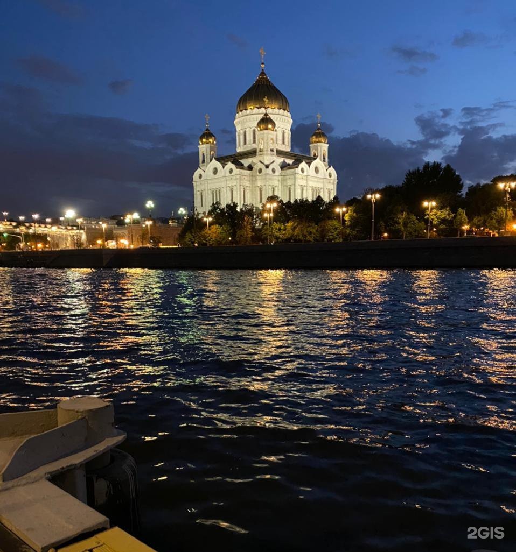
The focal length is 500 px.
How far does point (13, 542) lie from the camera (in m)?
2.46

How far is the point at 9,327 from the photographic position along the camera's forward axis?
1552cm

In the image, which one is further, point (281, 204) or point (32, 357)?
point (281, 204)

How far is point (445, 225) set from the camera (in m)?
63.8

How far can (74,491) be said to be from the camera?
10.7ft

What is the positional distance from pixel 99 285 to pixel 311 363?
2776 centimetres

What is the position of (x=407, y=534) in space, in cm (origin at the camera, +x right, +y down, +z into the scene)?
(116, 201, 389)

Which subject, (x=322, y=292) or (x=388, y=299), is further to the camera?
(x=322, y=292)

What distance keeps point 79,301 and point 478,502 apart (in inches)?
880

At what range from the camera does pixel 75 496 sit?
3.25m

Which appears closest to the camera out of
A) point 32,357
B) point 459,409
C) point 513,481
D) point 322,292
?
point 513,481

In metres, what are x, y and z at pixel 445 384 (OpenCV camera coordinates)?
(2.98, 1.73, 7.98)

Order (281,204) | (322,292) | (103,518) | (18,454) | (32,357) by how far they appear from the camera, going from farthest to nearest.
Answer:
1. (281,204)
2. (322,292)
3. (32,357)
4. (18,454)
5. (103,518)

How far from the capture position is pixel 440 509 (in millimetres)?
4227

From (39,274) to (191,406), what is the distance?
53.3m

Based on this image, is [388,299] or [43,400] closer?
[43,400]

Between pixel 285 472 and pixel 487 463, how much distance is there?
81.1 inches

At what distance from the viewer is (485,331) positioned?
43.0 ft

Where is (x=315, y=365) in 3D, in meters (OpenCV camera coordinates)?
(1.07, 1.67, 9.37)

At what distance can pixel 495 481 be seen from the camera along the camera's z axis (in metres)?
4.70

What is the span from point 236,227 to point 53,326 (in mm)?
63425

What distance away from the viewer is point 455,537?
152 inches

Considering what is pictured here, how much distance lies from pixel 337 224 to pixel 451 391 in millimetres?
61540
